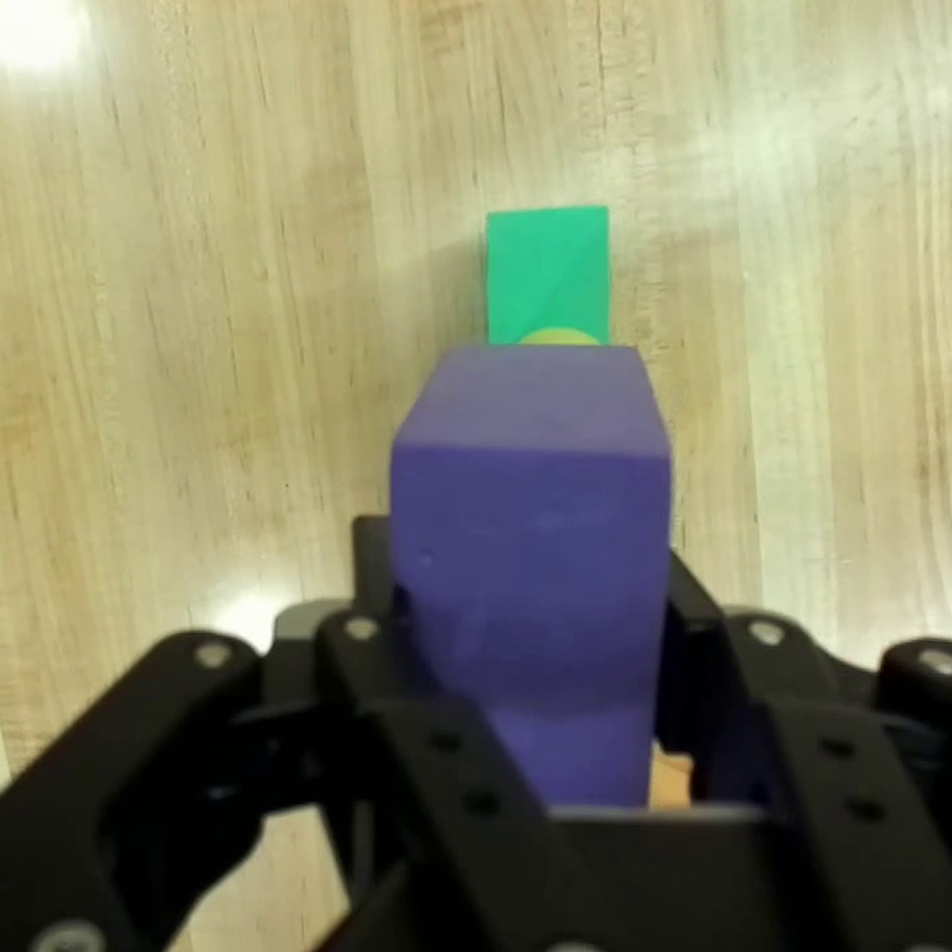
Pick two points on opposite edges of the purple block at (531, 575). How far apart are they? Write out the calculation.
Actual span ≈ 3.7 cm
Edge pixels: (396, 575), (667, 575)
Apparent span = 667 - 396 = 271 px
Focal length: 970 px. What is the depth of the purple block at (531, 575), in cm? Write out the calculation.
Distance from the camera = focal length × actual span / apparent span = 970 × 3.7 / 271 = 13.2 cm
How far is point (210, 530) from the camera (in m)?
0.427
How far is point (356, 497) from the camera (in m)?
0.408
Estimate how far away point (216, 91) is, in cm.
38.8
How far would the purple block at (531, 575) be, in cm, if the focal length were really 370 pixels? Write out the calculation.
Distance from the camera = focal length × actual span / apparent span = 370 × 3.7 / 271 = 5.1 cm
